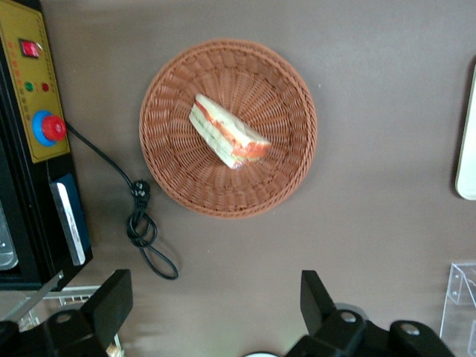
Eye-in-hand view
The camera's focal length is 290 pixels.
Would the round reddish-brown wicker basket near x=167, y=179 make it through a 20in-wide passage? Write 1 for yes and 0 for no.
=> 1
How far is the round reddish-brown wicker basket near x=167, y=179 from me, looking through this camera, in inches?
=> 20.1
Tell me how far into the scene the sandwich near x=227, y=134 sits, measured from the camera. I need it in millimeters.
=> 420
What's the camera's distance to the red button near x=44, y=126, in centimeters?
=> 45.5
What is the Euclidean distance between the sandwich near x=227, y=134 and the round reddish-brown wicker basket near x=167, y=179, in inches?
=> 6.2
